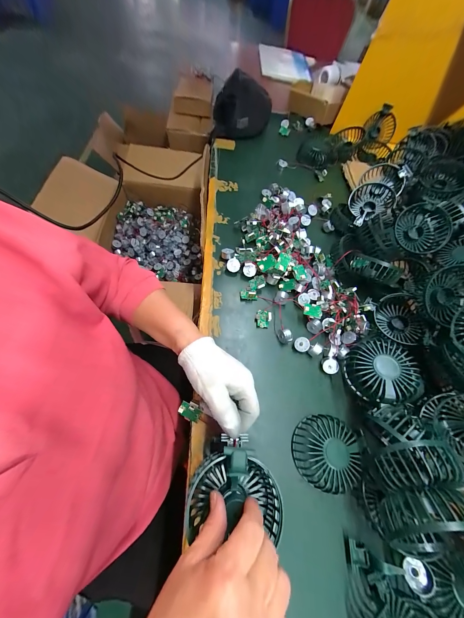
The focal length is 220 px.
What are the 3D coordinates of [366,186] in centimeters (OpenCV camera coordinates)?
(30.2, -27.6, 50.1)

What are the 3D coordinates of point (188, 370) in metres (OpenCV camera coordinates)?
(-0.048, 0.068, 0.246)

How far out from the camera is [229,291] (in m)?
0.391

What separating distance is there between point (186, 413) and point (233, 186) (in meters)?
0.490

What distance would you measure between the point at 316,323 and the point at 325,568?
11.78 inches

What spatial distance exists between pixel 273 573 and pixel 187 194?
774 mm

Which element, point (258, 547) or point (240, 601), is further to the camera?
point (258, 547)

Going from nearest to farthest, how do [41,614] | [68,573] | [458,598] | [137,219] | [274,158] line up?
[41,614]
[68,573]
[458,598]
[274,158]
[137,219]

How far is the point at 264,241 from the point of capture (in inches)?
16.19

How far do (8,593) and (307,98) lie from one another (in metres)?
1.063

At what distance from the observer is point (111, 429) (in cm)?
22.7

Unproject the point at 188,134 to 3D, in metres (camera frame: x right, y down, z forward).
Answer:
(-0.195, -0.786, 1.005)

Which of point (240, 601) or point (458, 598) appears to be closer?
point (240, 601)

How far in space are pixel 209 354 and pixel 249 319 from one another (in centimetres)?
13.7

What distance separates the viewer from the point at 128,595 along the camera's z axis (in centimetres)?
35.3

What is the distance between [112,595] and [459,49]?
1334 mm

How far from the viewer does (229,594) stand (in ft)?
0.447

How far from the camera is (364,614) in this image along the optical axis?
0.763 feet

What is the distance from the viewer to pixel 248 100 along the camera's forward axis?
23.77 inches

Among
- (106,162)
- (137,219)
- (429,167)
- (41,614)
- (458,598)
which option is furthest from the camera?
(106,162)

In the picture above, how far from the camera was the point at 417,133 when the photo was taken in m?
0.590

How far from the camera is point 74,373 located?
198 millimetres

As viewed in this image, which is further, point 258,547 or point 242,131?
point 242,131
